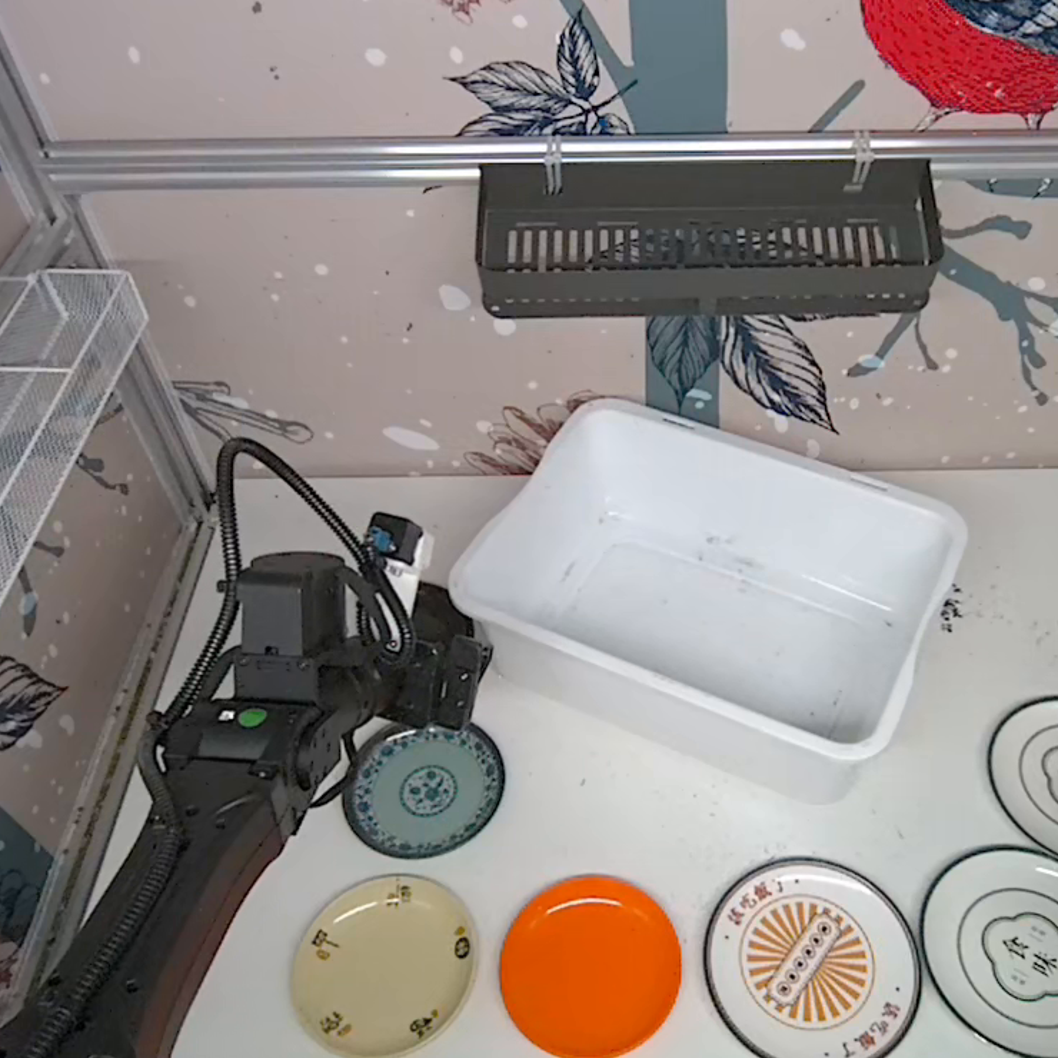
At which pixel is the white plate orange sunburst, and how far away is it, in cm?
(811, 960), 87.0 cm
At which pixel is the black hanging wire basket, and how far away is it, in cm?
(662, 239), 107.1 cm
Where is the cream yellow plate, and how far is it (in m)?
(386, 958), 0.876 m
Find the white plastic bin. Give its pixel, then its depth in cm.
(749, 602), 112.8 cm
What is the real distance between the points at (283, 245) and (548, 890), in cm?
67.7
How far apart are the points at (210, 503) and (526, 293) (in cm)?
56.4
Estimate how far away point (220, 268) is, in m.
1.060
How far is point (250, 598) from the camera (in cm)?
62.2
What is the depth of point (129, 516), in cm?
114.8
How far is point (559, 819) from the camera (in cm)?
96.6
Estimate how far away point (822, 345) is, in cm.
114.0
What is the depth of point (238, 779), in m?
0.552
